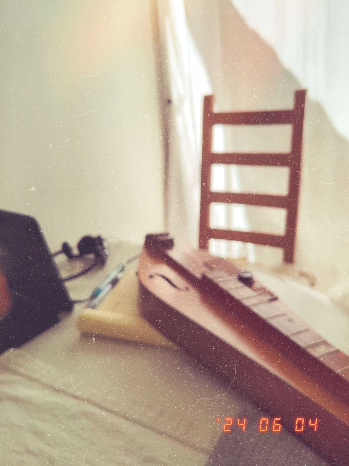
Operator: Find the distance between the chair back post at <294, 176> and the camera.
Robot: 128.2 cm.
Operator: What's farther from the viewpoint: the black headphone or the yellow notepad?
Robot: The black headphone.
